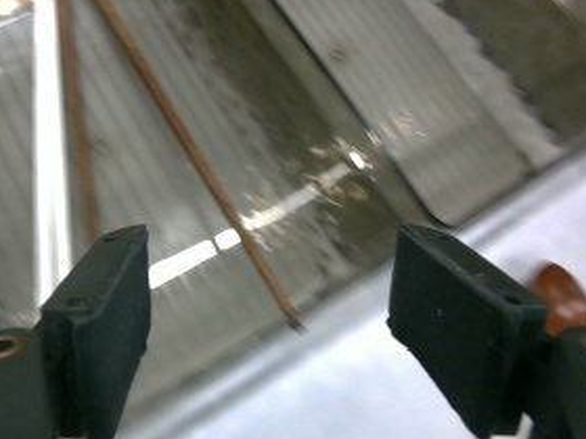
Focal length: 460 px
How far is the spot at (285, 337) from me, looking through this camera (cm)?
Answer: Around 22.9cm
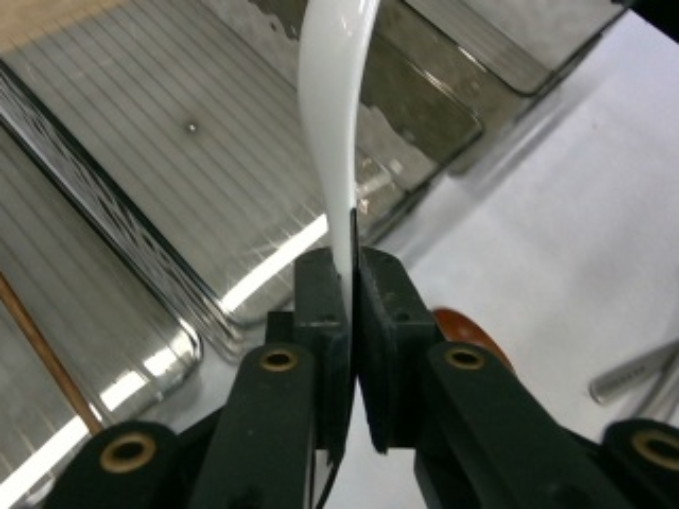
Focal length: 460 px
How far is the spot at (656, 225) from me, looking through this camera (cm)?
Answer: Around 33.1cm
